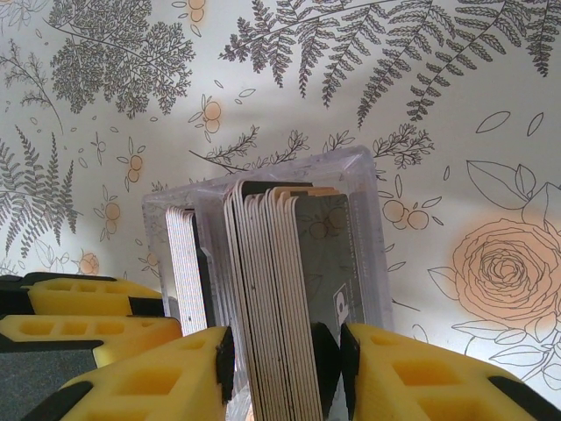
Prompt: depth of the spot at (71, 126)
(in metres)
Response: The depth is 0.227 m.

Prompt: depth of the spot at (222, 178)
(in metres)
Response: The depth is 0.179 m.

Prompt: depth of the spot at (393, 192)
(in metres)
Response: The depth is 0.146 m.

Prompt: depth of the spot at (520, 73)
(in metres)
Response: The depth is 0.125 m.

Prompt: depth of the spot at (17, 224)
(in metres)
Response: The depth is 0.260 m.

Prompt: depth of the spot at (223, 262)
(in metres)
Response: The depth is 0.119 m.

